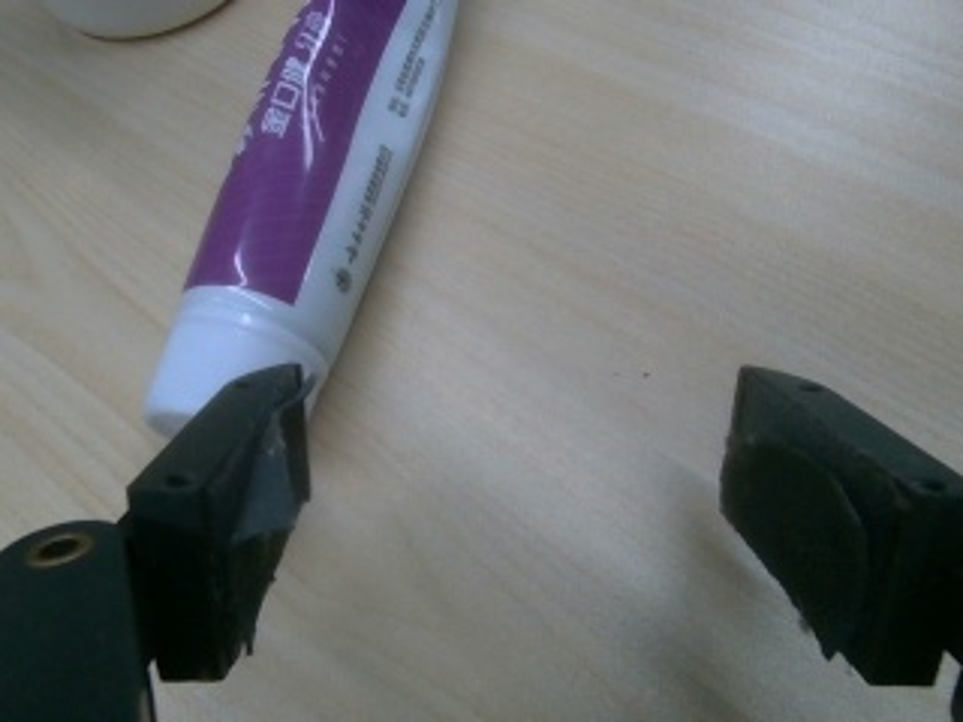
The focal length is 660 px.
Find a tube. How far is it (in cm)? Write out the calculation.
Pixel: (323, 163)
Edge pixels: (222, 184), (380, 244)
Apparent span = √((380 - 222)² + (244 - 184)²) = 169 px
Physical span ≈ 3.2 cm
Distance from the camera = focal length · physical span / apparent span = 660 · 3.2 / 169 = 12.5 cm
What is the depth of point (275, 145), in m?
0.13
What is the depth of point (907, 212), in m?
0.14
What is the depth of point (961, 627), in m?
0.06
